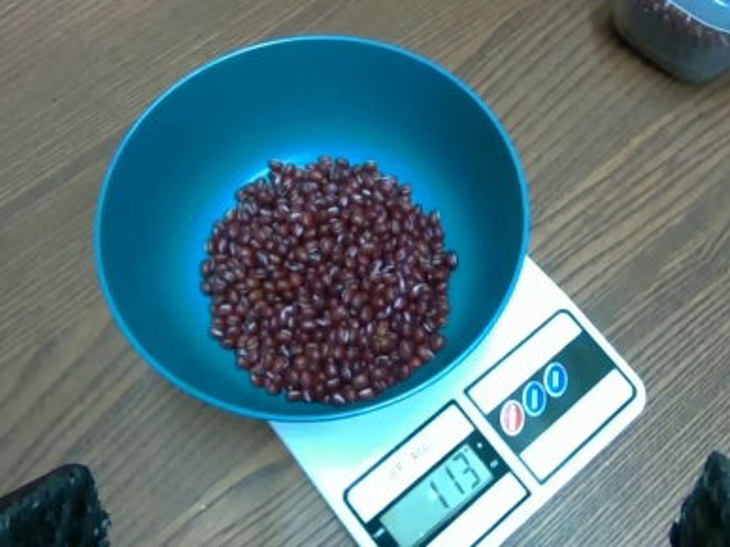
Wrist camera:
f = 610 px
Would you say the point at (361,421) sits under 15 centimeters away from the camera?
A. Yes
B. No
B. No
How far off is the teal-blue bowl at (310,221) from whoever took this picture?
A. 29.2 centimeters
B. 70.3 centimeters
C. 45.3 centimeters
D. 109.0 centimeters
A. 29.2 centimeters
please estimate depth for the point at (417,63)
A. 70.4 centimeters
B. 43.1 centimeters
C. 26.4 centimeters
C. 26.4 centimeters
How much is the distance from the teal-blue bowl at (310,221) to the white scale at (446,481)?
A. 25.3 centimeters
B. 7.2 centimeters
C. 13.5 centimeters
C. 13.5 centimeters
